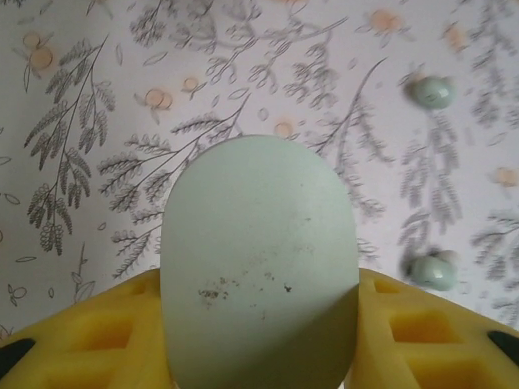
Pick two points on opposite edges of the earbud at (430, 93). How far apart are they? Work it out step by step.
Real span ≈ 1.9 cm
Edge pixels: (430, 76), (430, 109)
Apparent span = 109 - 76 = 33 px
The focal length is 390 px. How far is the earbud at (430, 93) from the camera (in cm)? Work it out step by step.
Distance = focal length * real span / apparent span = 390 * 1.9 / 33 = 22.5 cm
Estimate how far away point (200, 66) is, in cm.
21.0
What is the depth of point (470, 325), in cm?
6.3
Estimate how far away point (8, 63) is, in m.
0.194
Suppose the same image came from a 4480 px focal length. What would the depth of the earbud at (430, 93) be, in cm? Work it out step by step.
Distance = focal length * real span / apparent span = 4480 * 1.9 / 33 = 257.9 cm
